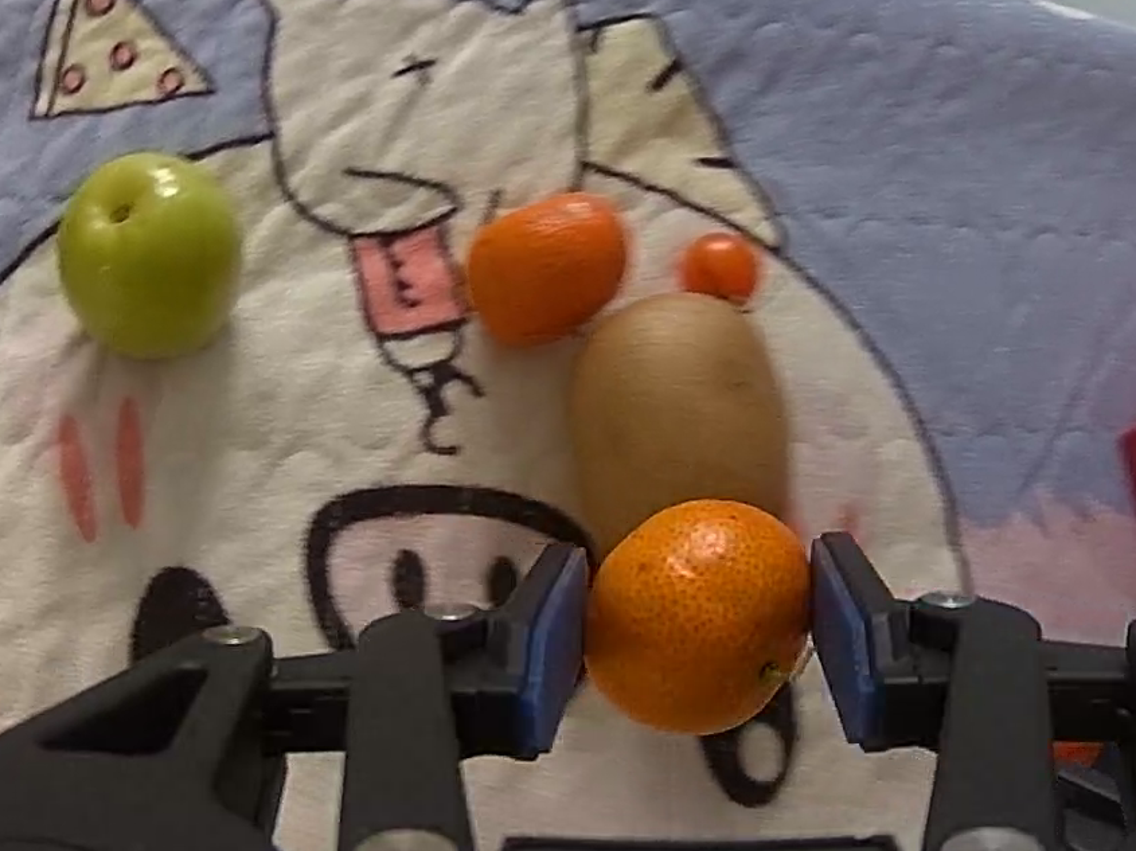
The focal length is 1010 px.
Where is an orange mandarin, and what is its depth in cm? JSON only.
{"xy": [701, 615], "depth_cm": 13.0}
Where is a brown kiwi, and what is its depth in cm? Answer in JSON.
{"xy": [680, 420], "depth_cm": 20.9}
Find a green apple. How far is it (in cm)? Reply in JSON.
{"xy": [152, 270], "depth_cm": 19.2}
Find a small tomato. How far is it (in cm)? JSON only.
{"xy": [723, 268], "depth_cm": 25.6}
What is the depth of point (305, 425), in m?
0.225
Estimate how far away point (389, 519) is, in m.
0.224
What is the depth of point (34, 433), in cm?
20.1
